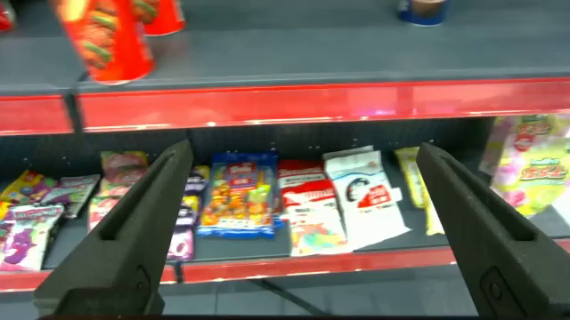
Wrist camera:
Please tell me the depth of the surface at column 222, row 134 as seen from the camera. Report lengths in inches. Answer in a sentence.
Seen from the camera, the surface at column 222, row 134 lies at a depth of 28.9 in.
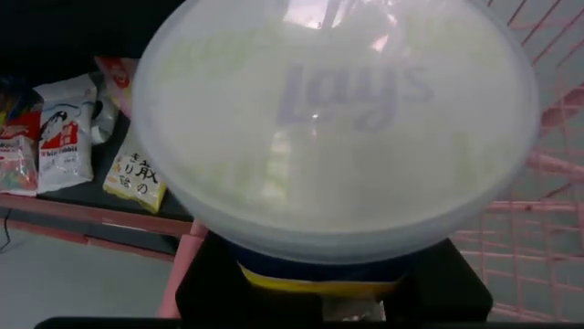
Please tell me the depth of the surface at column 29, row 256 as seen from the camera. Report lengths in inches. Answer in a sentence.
Seen from the camera, the surface at column 29, row 256 lies at a depth of 46.2 in.
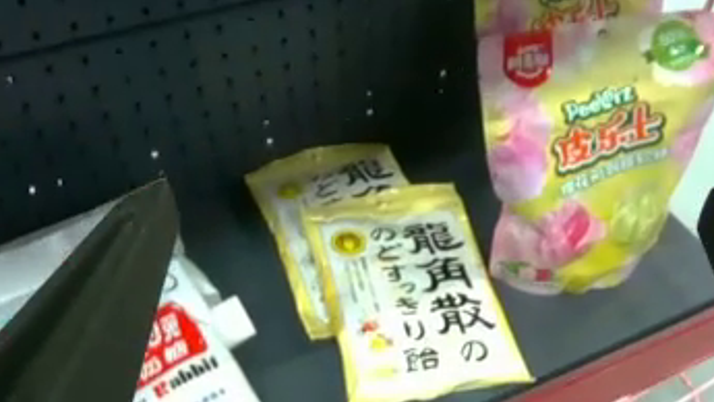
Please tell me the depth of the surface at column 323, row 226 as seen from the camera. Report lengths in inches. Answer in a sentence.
Seen from the camera, the surface at column 323, row 226 lies at a depth of 21.3 in.
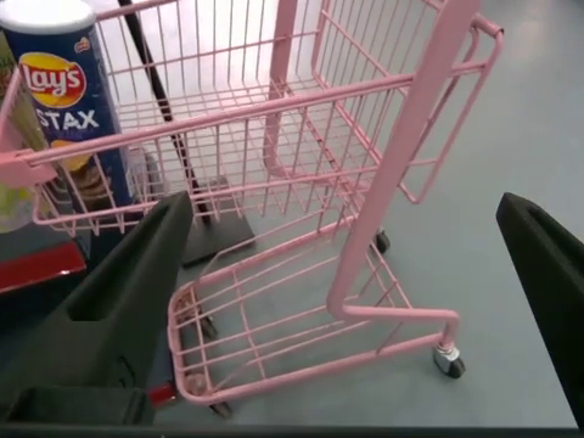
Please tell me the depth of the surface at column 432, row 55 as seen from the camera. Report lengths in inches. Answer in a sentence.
Seen from the camera, the surface at column 432, row 55 lies at a depth of 13.3 in.
